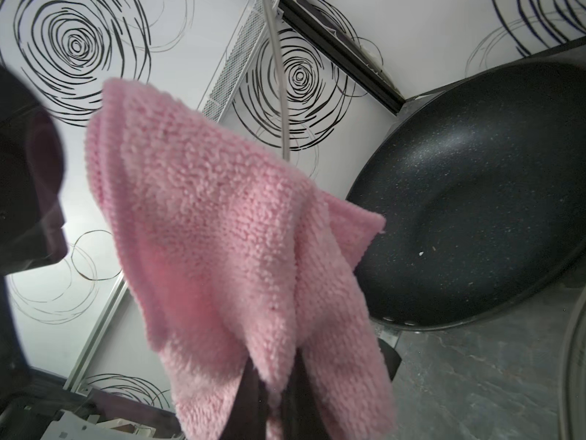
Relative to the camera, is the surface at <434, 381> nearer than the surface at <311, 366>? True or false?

False

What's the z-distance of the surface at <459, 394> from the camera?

The range from the camera to the surface at <459, 394> is 26.2 centimeters.

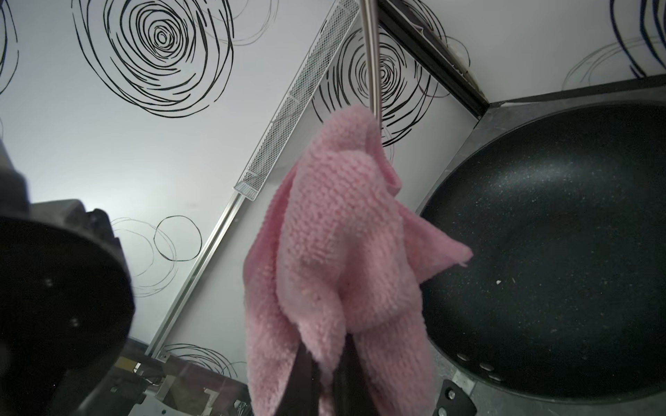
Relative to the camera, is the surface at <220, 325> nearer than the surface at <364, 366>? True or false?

False

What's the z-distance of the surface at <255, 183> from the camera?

The range from the camera to the surface at <255, 183> is 53.1 centimeters.

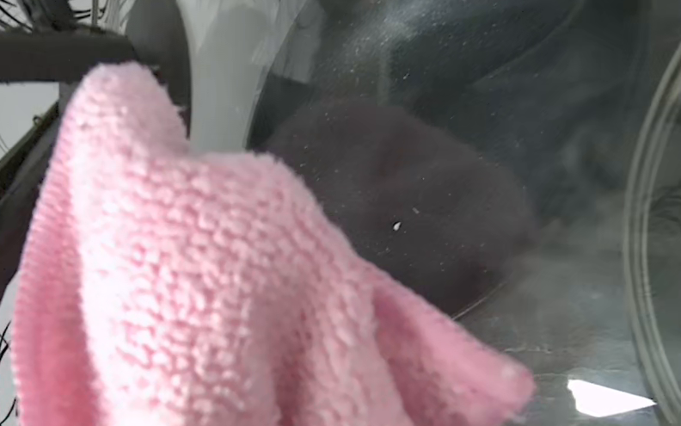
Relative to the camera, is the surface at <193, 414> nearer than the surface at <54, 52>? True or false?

True

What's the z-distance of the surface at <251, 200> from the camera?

The range from the camera to the surface at <251, 200> is 7.5 centimeters.

